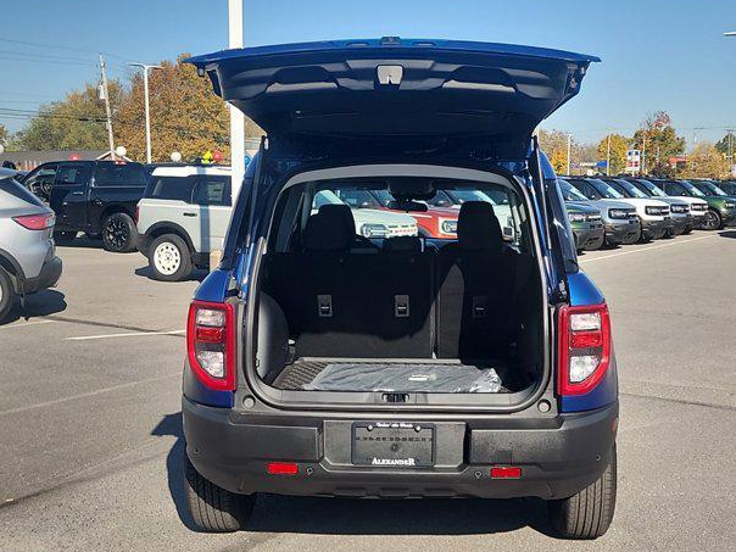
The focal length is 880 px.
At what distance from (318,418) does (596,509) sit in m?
1.38

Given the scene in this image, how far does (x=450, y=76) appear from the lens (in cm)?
345

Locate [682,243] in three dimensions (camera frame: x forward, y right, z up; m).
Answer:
(23.42, 8.40, 0.88)

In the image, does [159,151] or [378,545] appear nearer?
[378,545]

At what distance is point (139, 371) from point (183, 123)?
6697 cm

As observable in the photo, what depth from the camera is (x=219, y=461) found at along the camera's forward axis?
3644 mm

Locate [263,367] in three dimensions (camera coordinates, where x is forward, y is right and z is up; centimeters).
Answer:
(420, -50, -44)

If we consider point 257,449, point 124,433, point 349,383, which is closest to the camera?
point 257,449

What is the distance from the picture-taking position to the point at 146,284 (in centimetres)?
1385

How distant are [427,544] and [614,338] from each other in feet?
19.1

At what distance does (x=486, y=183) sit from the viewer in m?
4.32

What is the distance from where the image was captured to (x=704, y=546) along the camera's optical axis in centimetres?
401

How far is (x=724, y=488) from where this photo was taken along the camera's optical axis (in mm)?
4794

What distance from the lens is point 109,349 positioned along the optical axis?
869 centimetres

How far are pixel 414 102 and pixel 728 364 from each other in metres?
5.49

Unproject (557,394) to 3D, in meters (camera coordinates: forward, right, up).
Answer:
(3.60, 0.78, -0.48)

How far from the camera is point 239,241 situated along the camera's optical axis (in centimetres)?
402

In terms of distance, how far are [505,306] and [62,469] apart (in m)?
2.71

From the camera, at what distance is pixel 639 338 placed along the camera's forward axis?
9.32 meters

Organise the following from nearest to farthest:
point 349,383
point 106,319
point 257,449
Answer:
point 257,449, point 349,383, point 106,319

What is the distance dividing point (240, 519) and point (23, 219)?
6918 millimetres

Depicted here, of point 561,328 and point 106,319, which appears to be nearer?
point 561,328

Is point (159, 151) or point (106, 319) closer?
point (106, 319)
